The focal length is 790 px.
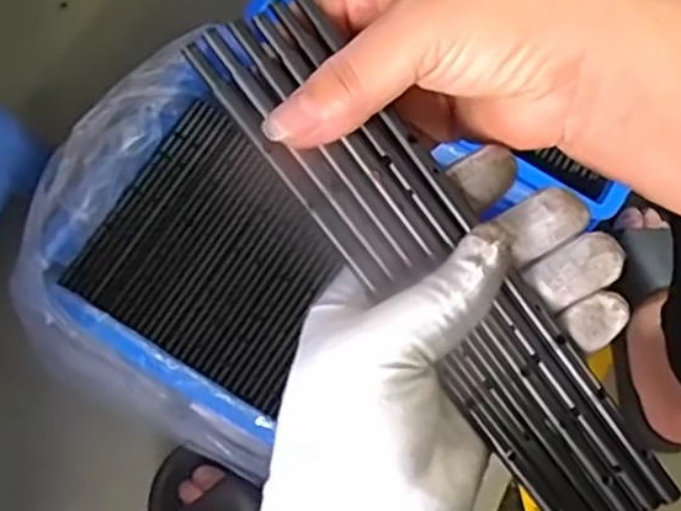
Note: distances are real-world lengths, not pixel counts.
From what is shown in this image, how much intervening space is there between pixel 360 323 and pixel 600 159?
0.346ft

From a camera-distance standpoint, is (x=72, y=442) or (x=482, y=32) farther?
(x=72, y=442)

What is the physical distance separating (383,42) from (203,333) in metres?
0.518

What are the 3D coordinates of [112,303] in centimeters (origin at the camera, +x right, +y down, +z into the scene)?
(-20.4, 4.4, 72.6)

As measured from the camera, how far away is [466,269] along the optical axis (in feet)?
0.839

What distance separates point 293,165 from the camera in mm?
270

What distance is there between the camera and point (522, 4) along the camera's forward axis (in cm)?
24.1

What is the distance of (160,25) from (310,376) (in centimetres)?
74.8

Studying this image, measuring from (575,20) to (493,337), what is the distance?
0.110 meters

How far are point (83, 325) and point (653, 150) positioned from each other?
21.57 inches

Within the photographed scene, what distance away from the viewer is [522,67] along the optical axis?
0.249 m

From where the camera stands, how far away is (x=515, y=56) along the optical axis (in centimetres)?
24.6

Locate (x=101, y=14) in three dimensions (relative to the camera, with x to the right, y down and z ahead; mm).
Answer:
(-267, -271, 913)

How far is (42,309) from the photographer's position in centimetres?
69.8

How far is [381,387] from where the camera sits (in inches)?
9.29

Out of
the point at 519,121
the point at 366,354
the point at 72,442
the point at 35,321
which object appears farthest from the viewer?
the point at 72,442

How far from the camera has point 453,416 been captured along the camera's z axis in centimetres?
27.4

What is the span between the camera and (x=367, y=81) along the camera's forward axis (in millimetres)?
250

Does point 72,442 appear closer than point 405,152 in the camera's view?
No

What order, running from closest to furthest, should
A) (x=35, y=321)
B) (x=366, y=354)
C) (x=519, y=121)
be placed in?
(x=366, y=354)
(x=519, y=121)
(x=35, y=321)

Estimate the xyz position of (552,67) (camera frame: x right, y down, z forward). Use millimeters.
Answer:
(68, -60, 249)

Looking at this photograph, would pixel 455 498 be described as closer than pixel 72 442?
Yes

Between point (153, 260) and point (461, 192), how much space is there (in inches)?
19.95
